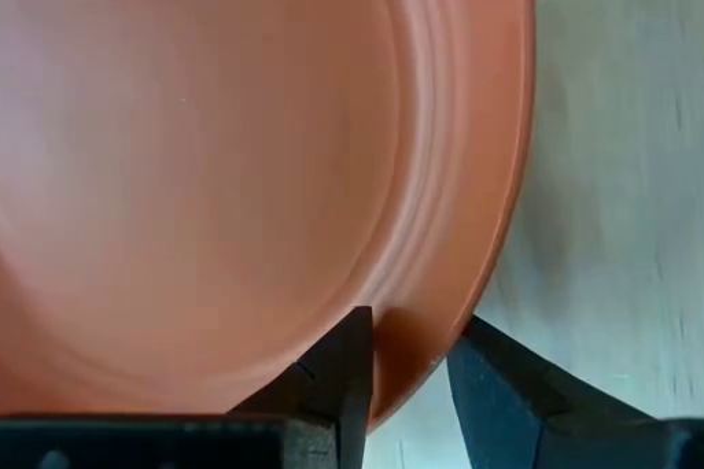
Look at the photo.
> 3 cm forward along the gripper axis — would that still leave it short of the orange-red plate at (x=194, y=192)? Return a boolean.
False
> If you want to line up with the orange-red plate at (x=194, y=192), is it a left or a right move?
I'd say left.
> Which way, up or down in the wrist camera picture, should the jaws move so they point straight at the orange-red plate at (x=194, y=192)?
That's a move up.
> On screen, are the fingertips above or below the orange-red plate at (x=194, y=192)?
In the photo, the fingertips are below the orange-red plate at (x=194, y=192).
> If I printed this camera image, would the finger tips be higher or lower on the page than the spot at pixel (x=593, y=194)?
The finger tips are lower in the camera image.
